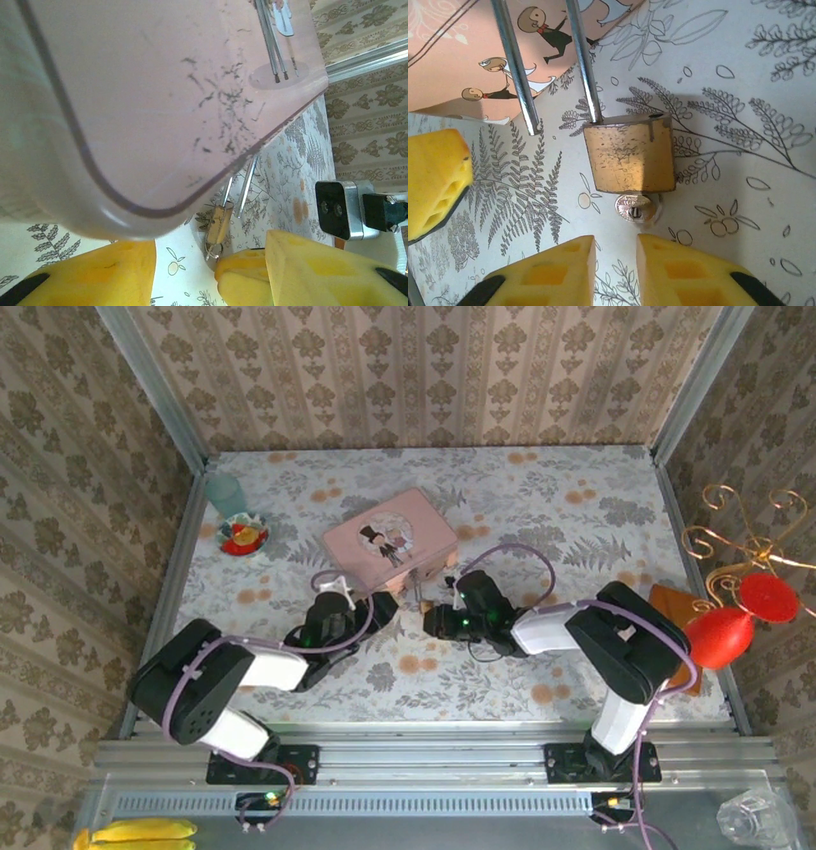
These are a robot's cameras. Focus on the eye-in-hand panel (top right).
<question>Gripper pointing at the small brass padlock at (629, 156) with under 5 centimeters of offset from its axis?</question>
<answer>yes</answer>
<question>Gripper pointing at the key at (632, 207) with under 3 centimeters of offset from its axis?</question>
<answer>yes</answer>
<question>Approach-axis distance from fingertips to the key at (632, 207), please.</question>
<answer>~0.5 centimeters</answer>
